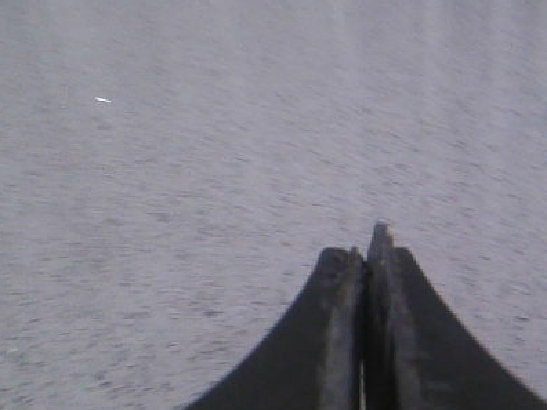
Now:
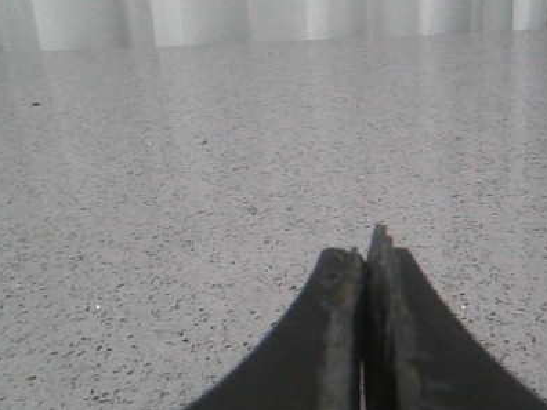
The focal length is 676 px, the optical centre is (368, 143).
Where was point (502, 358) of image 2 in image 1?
hidden
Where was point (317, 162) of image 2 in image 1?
[223, 151]
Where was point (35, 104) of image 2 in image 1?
out of view
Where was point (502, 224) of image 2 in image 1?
[410, 221]
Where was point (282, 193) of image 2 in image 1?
[190, 196]
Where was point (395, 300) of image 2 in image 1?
on the gripper
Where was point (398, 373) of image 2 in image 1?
on the gripper
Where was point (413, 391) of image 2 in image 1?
on the gripper
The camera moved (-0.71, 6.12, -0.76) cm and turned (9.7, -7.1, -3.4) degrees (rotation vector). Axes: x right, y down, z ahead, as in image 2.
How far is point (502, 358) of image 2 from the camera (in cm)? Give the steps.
In image 1: hidden, so can't triangulate
Depth by eye: about 24.8 cm
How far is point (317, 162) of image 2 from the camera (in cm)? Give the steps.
In image 1: (223, 151)
Lens distortion: small
Without the rotation = (223, 151) rotated by (-9.7, 7.1, 3.4) degrees = (304, 259)
Shift in y = 259 - 162 = 97 px
Pixels from centre = 259 - 143 = 116 px
Depth = (focal length * move down - pixels from centre * move ahead) / shift = (676 * 6.12 - 116 * (-0.76)) / 97 = (4137.12 - (-88.16)) / 97 = 4225.28 / 97 = 43.6 cm
